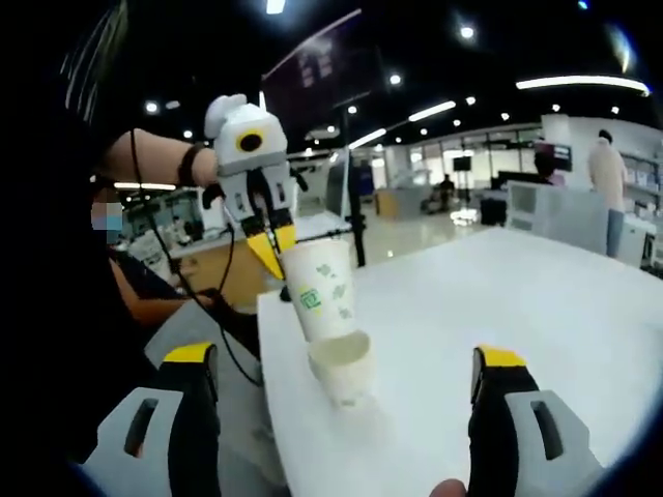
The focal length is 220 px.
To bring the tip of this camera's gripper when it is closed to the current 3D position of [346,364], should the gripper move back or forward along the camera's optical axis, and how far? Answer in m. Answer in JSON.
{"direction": "forward", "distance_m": 0.072}

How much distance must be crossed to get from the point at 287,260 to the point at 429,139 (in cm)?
641.4

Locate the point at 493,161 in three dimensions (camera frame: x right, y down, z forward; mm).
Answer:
(3977, -2411, 4407)

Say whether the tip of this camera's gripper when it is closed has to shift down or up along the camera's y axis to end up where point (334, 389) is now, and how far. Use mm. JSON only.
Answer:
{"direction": "down", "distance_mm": 101}

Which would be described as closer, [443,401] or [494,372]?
[494,372]

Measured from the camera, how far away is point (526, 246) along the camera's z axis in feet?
2.21

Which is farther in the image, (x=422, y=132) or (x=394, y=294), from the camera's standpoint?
(x=422, y=132)

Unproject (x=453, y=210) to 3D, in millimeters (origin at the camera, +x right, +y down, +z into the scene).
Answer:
(2864, -1085, 5099)

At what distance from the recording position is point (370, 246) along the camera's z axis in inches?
148.30

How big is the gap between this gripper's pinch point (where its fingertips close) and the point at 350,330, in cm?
6.1

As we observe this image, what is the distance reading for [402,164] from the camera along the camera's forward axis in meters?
5.48

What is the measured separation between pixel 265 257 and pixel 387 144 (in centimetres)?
607.4

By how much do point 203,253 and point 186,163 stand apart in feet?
5.82

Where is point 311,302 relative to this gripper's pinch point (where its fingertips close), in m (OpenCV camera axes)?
(-0.037, -0.014, 0.051)

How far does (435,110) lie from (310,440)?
17.163ft

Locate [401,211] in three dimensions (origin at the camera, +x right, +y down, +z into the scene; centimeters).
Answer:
(144.8, -100.0, 517.4)

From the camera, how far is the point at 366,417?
0.749ft

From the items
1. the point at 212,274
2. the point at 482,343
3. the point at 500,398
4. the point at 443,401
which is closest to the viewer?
the point at 500,398

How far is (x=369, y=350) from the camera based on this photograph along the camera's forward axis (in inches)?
8.45

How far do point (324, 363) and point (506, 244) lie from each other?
2.931 ft

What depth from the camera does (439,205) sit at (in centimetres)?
520.3

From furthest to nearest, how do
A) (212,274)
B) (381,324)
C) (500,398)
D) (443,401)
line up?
1. (212,274)
2. (381,324)
3. (443,401)
4. (500,398)

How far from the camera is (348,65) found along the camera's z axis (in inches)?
18.65

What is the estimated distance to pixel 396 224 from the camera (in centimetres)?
509.7

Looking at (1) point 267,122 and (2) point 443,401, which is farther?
(2) point 443,401

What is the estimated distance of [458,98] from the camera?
124.49 inches

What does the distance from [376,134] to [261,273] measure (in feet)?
16.34
